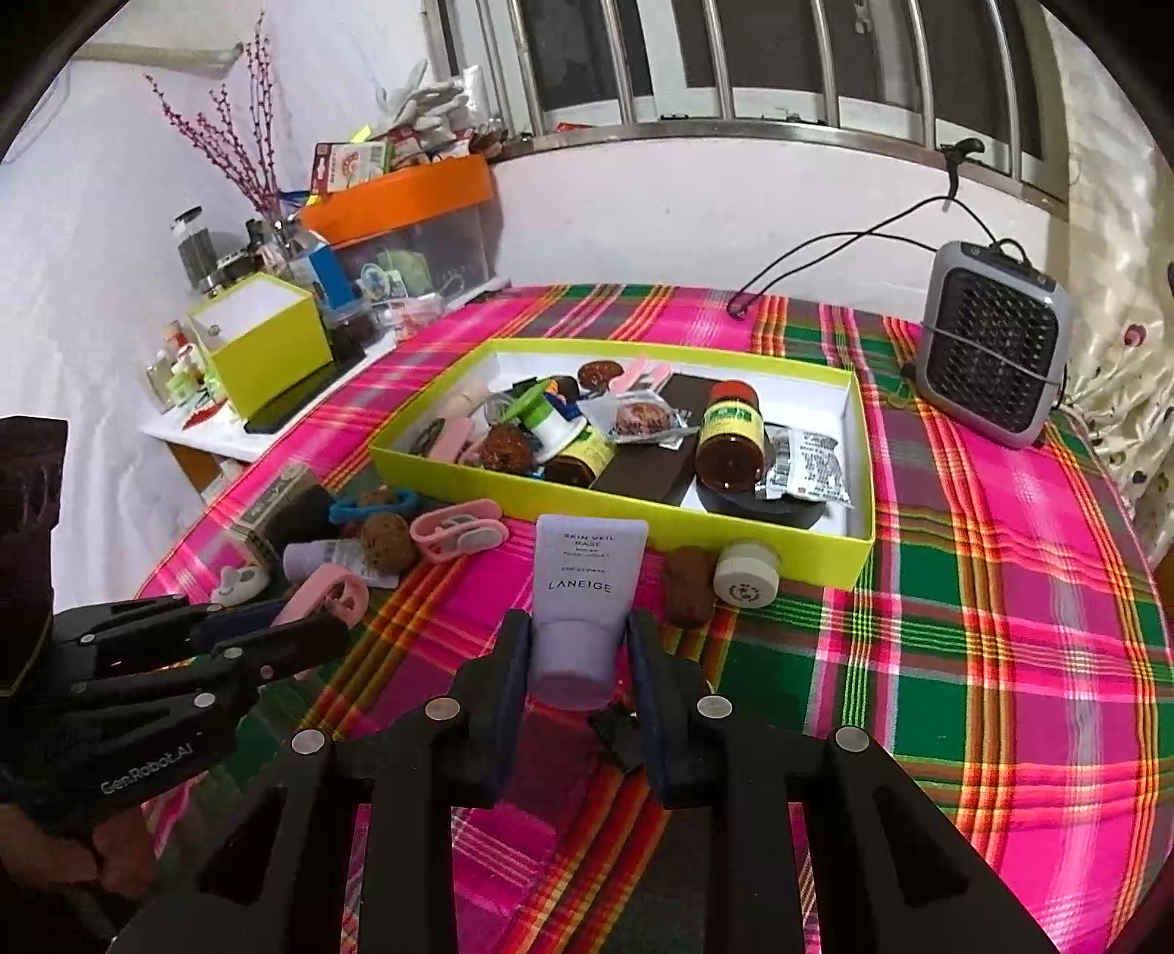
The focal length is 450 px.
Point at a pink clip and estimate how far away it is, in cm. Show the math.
Location: (446, 534)
Edge pixels: (416, 543), (499, 519)
Size in the image = √((499 − 416)² + (543 − 519)²) = 86 px
Actual size ≈ 4.4 cm
Distance from the camera = focal length × actual size ÷ size in the image = 450 × 4.4 ÷ 86 = 23.0 cm
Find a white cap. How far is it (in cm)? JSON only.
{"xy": [748, 564], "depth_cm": 17.1}
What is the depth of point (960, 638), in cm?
14.5
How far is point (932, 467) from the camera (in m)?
0.223
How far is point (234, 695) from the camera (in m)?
0.094
